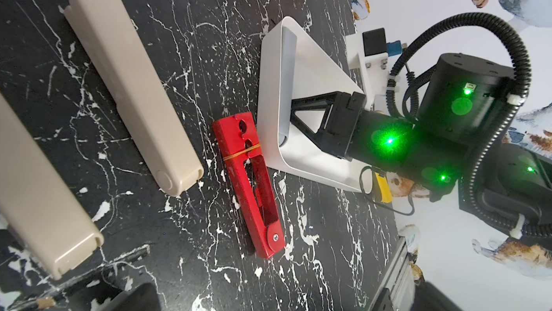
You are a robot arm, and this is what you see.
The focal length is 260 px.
Exercise: find the lateral displacement from the fingertips to the beige pliers @ [2, 147]. A rough figure will do. Answer: 14 cm to the left
What's the depth of the beige pliers @ [2, 147] in this frame? A rough figure will do. Answer: 13 cm
From the hand camera, give the beige pliers @ [2, 147]'s vertical offset from the gripper centerline. A rough figure will do. Answer: 3 cm up
